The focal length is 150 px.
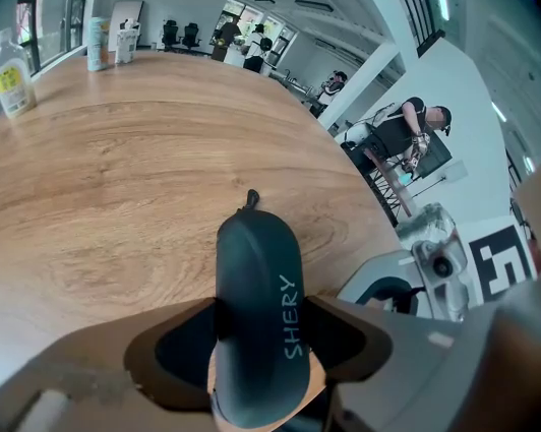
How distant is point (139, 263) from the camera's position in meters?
0.094

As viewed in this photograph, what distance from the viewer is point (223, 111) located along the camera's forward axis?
0.834ft

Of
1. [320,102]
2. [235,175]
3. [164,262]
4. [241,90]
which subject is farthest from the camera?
[320,102]

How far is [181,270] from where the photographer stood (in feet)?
0.356

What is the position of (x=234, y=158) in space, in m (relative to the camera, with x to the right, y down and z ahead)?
(-0.049, -0.082, 0.204)

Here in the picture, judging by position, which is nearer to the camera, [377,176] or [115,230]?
[115,230]

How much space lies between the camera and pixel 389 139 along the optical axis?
124.8cm

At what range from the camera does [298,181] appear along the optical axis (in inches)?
9.97

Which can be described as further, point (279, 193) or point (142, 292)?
point (279, 193)

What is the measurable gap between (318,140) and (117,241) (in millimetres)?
478

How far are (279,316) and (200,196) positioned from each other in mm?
132

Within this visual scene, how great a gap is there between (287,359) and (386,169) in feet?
5.169

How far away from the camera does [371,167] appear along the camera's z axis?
4.477ft

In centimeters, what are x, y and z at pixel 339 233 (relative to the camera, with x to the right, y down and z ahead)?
(11.4, 2.8, 24.6)

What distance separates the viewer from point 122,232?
96 millimetres

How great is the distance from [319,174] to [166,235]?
0.289 m

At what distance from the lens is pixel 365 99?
3.144 m

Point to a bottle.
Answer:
(12, 74)

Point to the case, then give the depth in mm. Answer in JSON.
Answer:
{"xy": [257, 312], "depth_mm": 91}
